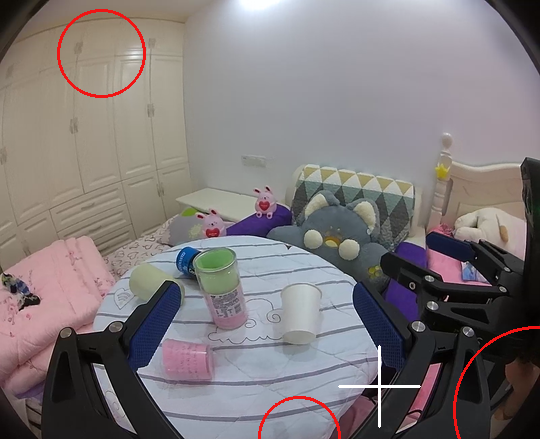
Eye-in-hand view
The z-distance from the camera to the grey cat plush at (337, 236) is 88.0 cm.
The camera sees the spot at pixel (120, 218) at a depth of 161.9 cm.
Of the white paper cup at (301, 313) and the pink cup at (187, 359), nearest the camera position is the pink cup.
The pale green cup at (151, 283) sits 33.8 cm from the camera.
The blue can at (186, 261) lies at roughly 42.3 cm from the camera.
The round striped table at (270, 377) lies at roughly 23.3 cm from the camera.
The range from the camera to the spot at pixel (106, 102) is 118.7 cm.
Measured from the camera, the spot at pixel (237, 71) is 130.8 cm away.
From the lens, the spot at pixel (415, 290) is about 9.9 cm away.
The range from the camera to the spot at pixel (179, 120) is 185.1 cm.
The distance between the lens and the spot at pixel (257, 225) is 100.2 cm.
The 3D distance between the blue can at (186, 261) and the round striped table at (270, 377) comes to 29.2 cm.
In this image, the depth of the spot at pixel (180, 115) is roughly 184.3 cm.
